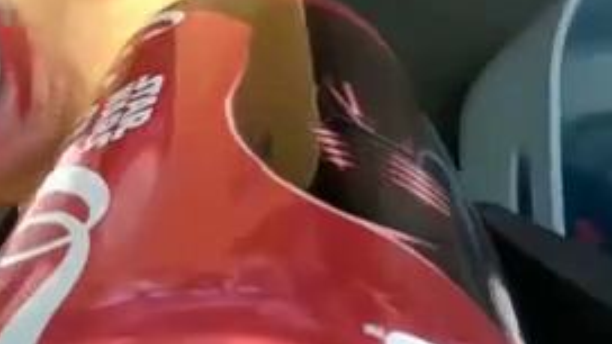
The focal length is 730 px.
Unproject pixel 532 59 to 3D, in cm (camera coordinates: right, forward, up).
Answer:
(6.6, 23.0, 3.4)

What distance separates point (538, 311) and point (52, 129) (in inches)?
7.00

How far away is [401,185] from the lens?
0.262ft

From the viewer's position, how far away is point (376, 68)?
0.334 feet

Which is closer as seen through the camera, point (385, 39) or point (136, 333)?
point (136, 333)

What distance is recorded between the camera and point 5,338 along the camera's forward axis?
2.35 inches

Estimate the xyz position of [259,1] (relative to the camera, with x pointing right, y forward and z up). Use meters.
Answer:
(-0.007, 0.110, 0.026)

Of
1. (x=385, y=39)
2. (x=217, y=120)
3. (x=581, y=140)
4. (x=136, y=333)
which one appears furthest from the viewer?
(x=385, y=39)

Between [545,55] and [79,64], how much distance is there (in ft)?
0.60

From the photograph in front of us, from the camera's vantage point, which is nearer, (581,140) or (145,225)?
(145,225)

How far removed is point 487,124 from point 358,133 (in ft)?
0.64

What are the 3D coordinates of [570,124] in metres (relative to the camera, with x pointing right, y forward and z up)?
(0.091, 0.276, 0.017)

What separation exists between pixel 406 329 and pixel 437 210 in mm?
22

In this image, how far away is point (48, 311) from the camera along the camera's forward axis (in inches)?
2.37

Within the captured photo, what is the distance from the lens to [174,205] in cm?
6.9

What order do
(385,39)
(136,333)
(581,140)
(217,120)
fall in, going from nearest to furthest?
(136,333) → (217,120) → (581,140) → (385,39)

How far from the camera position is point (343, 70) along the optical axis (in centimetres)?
9.6

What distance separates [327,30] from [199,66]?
21mm

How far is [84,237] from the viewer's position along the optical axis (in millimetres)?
68

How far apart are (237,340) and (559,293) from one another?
0.04m

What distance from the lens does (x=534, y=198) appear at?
22.5 cm

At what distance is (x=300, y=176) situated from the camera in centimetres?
7.4

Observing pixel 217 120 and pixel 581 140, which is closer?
pixel 217 120
